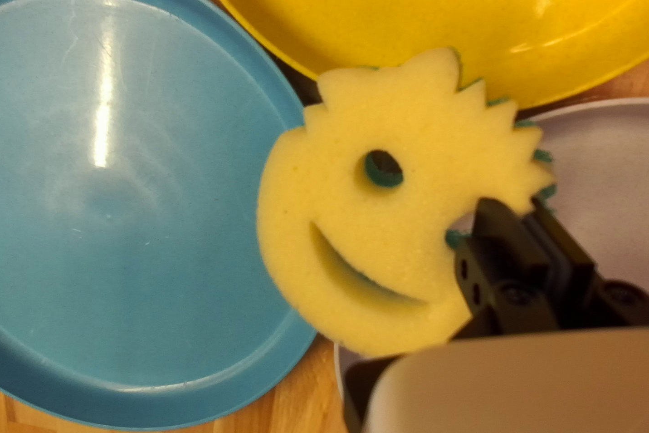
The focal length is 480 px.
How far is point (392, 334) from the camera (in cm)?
16.7
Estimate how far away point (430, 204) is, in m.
0.15
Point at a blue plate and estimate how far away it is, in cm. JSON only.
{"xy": [88, 115], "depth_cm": 23.9}
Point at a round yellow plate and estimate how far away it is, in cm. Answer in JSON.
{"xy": [545, 46], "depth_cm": 20.8}
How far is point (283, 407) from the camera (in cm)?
30.0
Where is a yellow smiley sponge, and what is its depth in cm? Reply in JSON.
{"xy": [403, 150], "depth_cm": 14.8}
